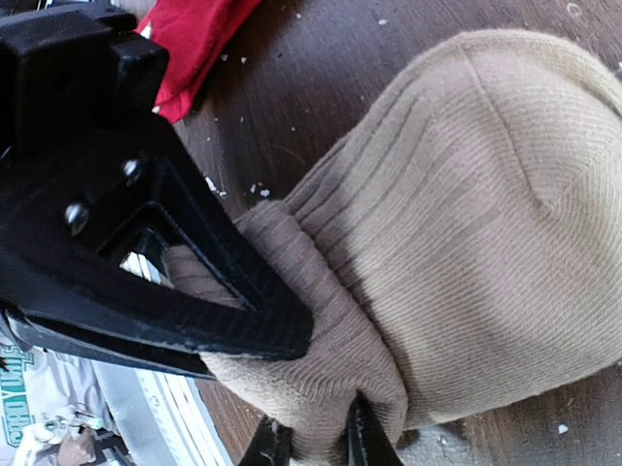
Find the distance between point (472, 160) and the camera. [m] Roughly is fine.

Approximately 0.06 m.

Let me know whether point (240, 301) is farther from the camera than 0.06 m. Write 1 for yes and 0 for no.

1

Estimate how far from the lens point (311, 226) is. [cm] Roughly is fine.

10 cm or so.

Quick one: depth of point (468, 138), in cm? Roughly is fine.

I'd estimate 6 cm.

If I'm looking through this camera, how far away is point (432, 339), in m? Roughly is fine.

Maybe 0.08 m.

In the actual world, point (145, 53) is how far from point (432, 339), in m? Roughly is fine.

Around 0.10 m.

